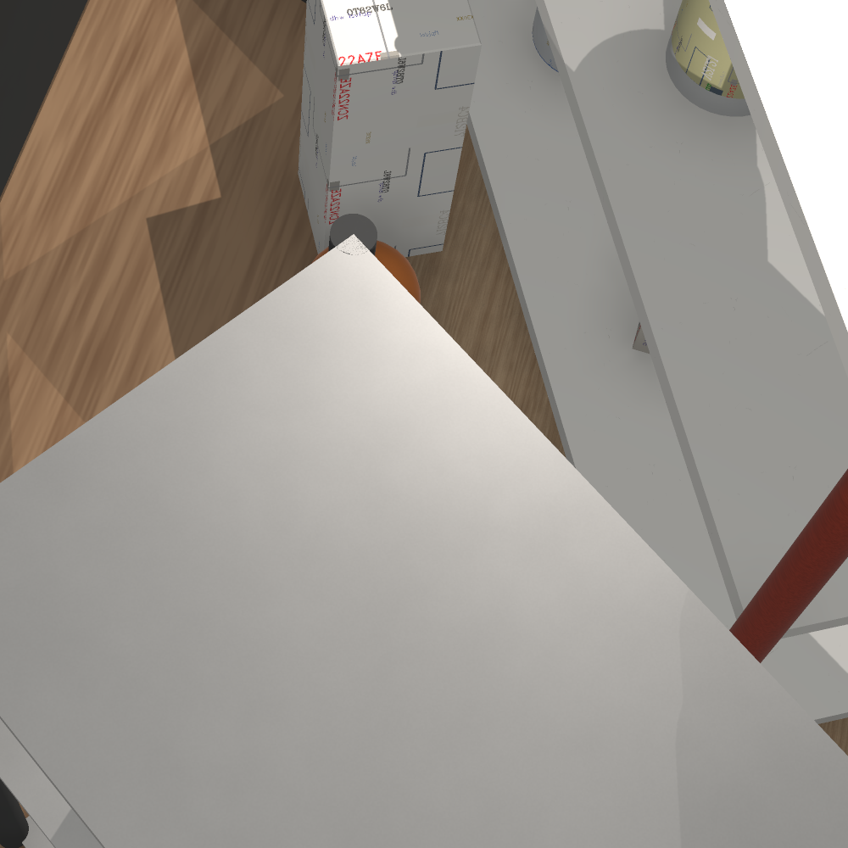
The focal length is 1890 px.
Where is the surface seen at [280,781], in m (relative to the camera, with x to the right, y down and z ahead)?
(-0.044, 0.109, 0.579)

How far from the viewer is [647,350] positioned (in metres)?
1.066

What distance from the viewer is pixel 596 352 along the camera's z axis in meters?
1.067

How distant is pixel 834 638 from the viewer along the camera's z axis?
1.007 metres

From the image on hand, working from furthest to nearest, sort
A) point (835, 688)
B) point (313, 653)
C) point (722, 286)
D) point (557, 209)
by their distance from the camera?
point (557, 209), point (835, 688), point (722, 286), point (313, 653)

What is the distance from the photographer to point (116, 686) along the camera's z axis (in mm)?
587

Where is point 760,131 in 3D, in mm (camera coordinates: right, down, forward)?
(122, -106, 687)

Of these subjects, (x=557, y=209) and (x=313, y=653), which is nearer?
(x=313, y=653)

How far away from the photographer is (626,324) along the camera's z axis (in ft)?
3.530

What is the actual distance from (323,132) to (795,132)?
1.199ft

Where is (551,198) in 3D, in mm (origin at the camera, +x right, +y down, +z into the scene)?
(75, -132, 1106)

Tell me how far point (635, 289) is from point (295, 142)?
32.5 centimetres

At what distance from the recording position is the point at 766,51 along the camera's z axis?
69.0 cm

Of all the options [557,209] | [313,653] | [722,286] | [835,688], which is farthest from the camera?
[557,209]

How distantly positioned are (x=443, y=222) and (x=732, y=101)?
0.727 ft

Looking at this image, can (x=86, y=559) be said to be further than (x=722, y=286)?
No

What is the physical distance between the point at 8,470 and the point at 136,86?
0.256m

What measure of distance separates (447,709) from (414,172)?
474 mm

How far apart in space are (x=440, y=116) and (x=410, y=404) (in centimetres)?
36.4

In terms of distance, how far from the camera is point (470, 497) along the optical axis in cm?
62.4

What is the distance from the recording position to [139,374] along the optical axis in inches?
41.40

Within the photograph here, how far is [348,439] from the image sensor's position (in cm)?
62.9

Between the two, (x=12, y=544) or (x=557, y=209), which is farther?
(x=557, y=209)
